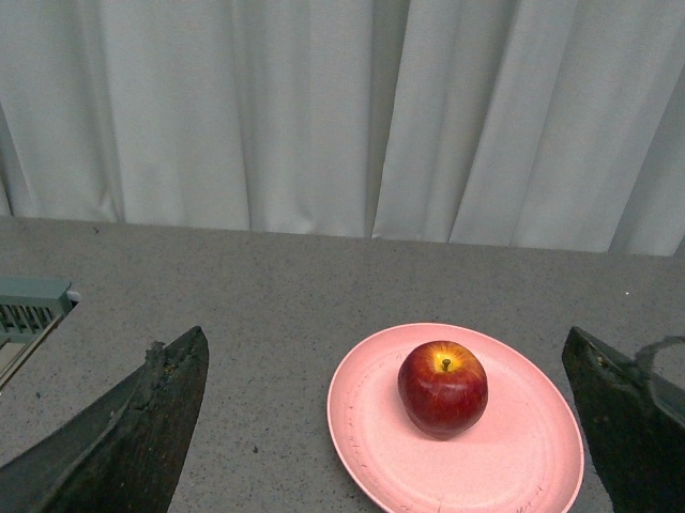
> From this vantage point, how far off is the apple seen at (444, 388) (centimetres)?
35.3
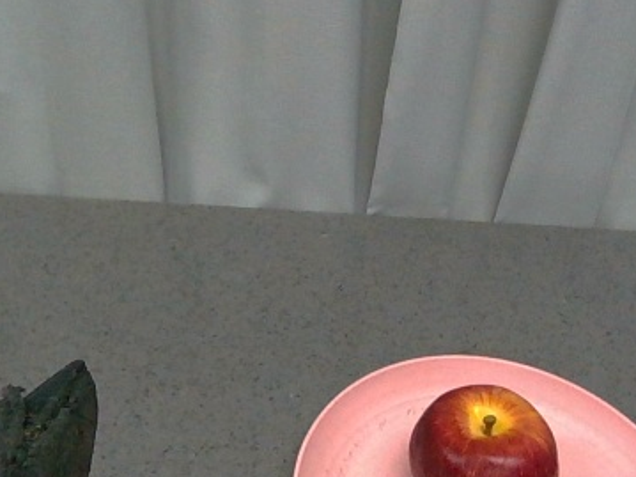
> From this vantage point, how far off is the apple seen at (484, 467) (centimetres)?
35.0
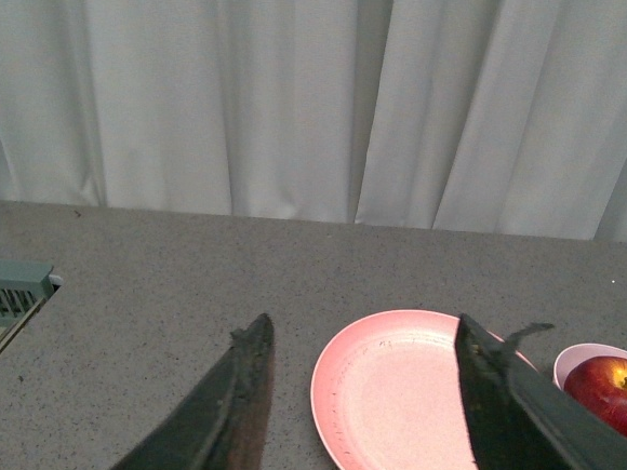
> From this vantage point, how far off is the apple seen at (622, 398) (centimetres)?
34.8
